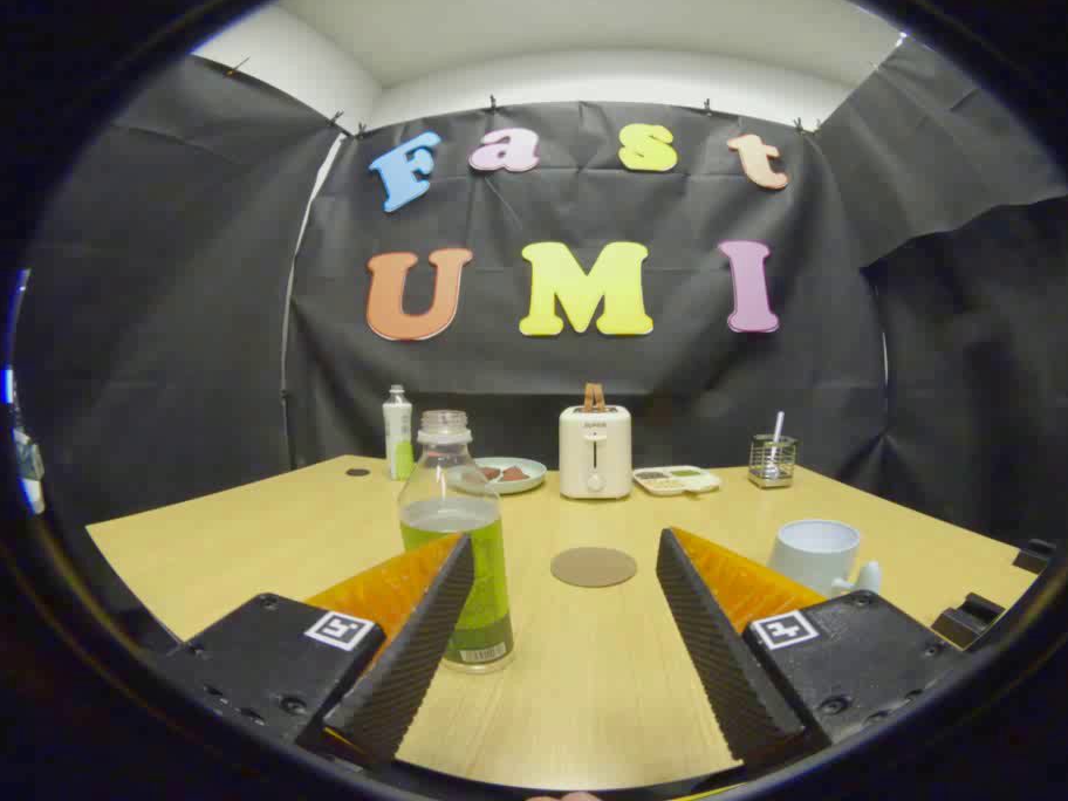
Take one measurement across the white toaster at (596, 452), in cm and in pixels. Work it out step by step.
True size ≈ 11.6 cm
Edge pixels: (560, 452), (630, 452)
Apparent size = 630 − 560 = 70 px
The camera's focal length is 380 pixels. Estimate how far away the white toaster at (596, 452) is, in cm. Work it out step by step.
Depth = focal length × true size ÷ apparent size = 380 × 11.6 ÷ 70 = 63.0 cm
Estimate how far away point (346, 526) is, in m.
0.41
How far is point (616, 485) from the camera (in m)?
0.60
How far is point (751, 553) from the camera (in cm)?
36.3
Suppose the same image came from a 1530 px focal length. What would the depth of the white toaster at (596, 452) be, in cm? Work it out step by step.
Depth = focal length × true size ÷ apparent size = 1530 × 11.6 ÷ 70 = 253.5 cm
